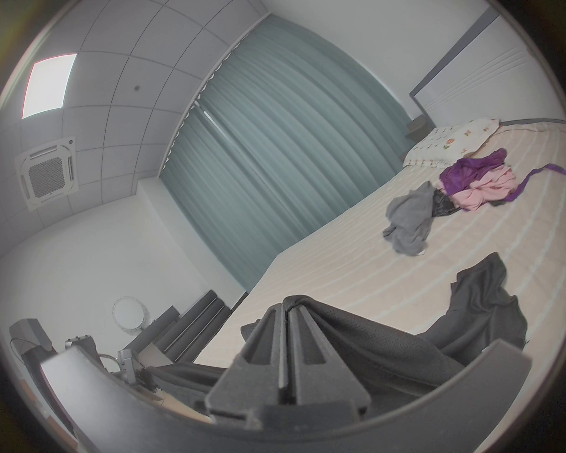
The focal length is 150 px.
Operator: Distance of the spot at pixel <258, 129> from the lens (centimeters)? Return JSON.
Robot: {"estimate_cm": 157.5}
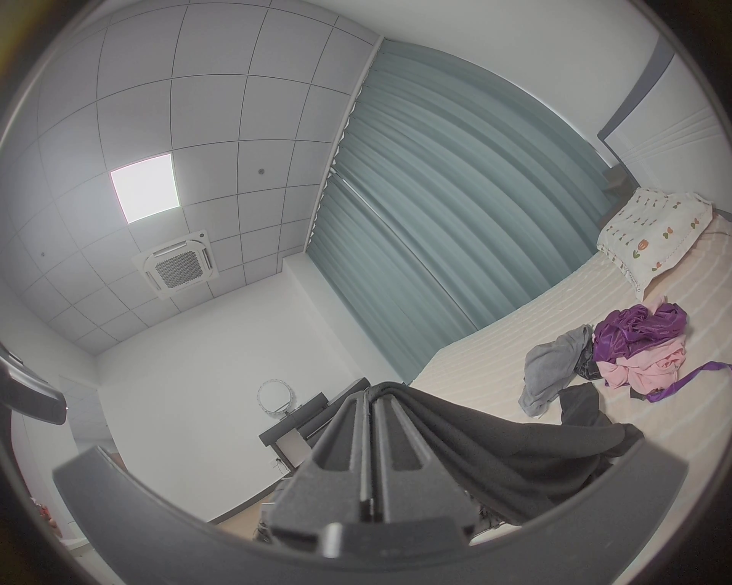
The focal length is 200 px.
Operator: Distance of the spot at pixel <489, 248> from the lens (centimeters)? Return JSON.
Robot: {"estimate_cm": 143.1}
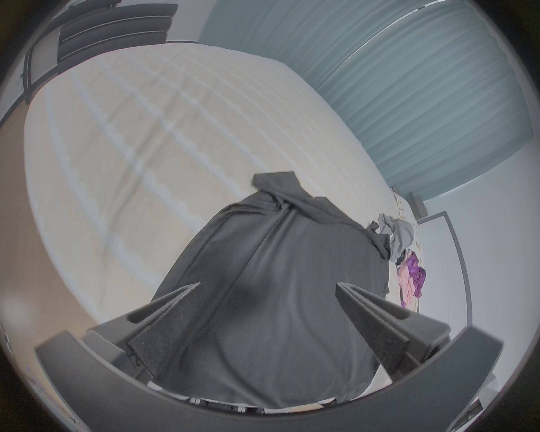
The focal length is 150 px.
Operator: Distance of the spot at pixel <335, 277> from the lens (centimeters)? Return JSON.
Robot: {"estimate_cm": 25.5}
